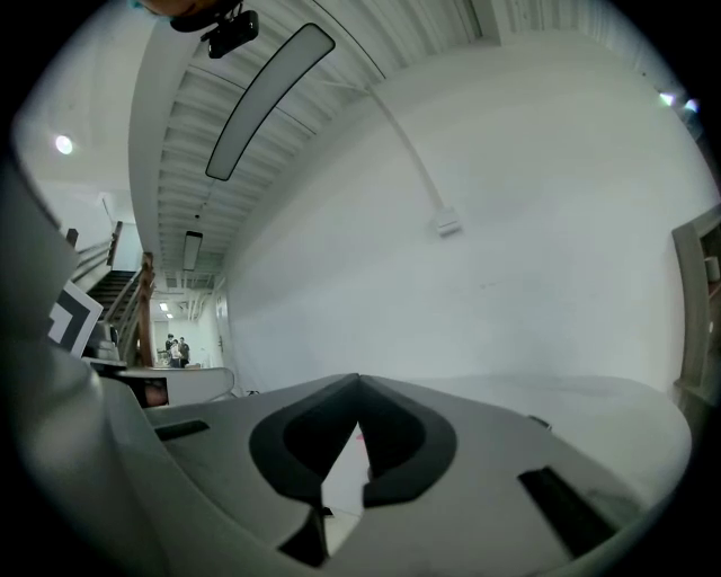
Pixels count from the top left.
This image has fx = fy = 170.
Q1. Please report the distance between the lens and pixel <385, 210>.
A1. 30 in

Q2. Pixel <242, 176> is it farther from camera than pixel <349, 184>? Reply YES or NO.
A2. YES

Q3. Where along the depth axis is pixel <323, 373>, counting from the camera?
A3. 37 in

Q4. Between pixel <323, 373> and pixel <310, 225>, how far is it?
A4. 37 in

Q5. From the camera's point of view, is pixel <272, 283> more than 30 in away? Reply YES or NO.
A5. YES

